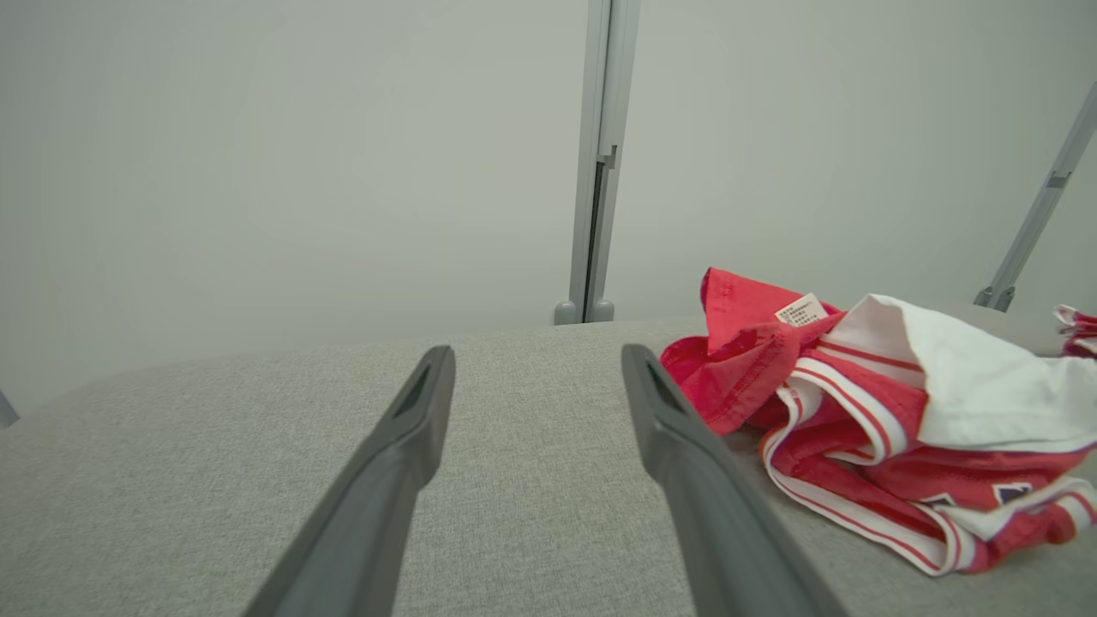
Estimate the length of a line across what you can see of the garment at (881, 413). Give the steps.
Real size ≈ 12.6 cm
Edge pixels: (867, 538), (894, 299)
Size in the image = √((894 − 867)² + (538 − 299)²) = 241 px
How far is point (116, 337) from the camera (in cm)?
62.6
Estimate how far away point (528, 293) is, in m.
0.746
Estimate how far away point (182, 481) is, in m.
0.237
